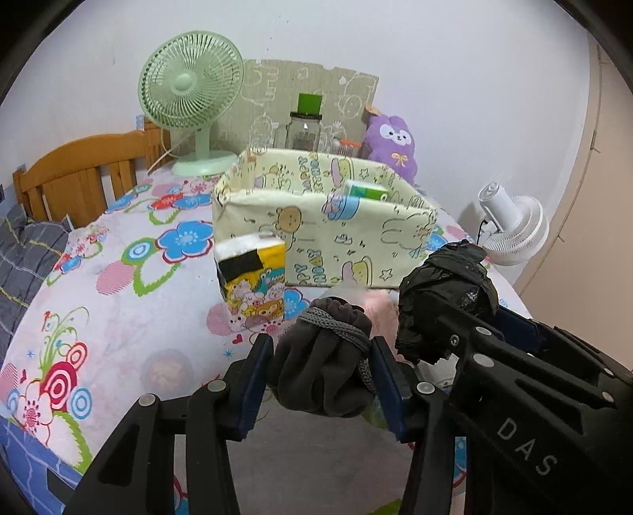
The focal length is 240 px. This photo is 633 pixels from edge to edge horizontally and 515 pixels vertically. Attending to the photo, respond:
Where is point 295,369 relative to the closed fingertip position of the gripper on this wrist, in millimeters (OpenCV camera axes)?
(-10, 5, -32)

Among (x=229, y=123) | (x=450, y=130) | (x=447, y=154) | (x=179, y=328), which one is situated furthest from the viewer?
(x=447, y=154)

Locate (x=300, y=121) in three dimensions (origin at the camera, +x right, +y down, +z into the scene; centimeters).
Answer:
(-4.0, -33.2, 44.2)

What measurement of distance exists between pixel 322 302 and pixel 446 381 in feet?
0.466

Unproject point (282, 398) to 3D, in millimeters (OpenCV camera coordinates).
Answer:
(-15, 52, 94)

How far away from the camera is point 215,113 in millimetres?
361

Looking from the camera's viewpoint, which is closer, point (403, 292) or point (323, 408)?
point (323, 408)

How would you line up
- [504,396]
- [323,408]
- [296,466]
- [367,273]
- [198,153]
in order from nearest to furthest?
[504,396] → [323,408] → [296,466] → [367,273] → [198,153]

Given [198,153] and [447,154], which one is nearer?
[198,153]

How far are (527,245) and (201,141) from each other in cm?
92.7

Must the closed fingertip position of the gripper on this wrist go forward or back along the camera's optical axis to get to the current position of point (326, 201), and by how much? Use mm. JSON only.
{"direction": "forward", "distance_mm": 46}

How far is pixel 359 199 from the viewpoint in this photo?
0.181m

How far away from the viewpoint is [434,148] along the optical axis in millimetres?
624

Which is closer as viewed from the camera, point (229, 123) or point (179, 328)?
point (179, 328)

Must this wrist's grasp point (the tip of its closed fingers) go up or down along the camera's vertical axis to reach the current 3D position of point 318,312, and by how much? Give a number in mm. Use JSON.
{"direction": "up", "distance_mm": 18}

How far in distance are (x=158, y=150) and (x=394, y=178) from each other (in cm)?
62.1

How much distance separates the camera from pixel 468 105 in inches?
20.35

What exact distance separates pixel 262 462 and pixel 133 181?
810mm

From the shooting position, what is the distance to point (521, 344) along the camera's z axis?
97mm

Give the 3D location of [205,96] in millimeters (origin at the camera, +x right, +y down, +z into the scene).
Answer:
(-205, -325, 314)

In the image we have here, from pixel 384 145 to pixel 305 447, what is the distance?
0.600 meters

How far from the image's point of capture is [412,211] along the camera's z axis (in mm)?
191

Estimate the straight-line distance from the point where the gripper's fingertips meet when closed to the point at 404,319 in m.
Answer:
0.049

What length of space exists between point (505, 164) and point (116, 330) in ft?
3.693

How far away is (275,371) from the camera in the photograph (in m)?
0.100

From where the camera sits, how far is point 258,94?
1.610ft

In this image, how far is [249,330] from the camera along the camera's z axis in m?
0.194
